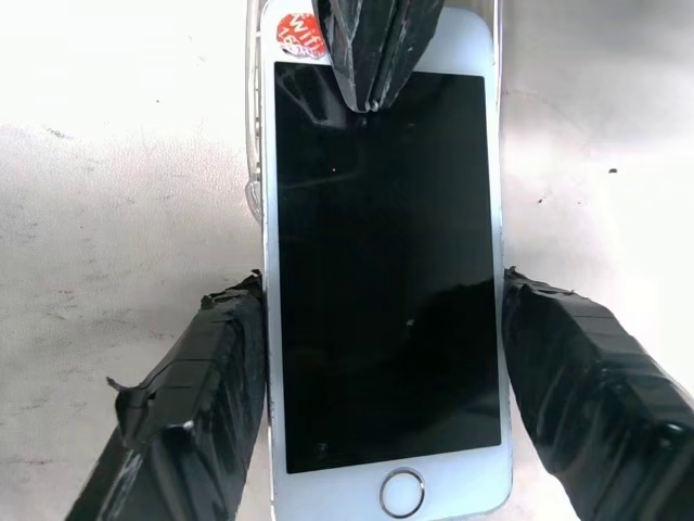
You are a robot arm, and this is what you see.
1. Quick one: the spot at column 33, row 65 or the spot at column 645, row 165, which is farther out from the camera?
It's the spot at column 645, row 165.
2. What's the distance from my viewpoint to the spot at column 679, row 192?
Roughly 0.122m from the viewpoint.
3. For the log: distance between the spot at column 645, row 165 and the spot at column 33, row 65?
Best guess: 0.155m.
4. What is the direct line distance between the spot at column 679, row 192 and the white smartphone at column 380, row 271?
It comes to 0.096m.
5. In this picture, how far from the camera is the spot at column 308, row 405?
0.088m, roughly.
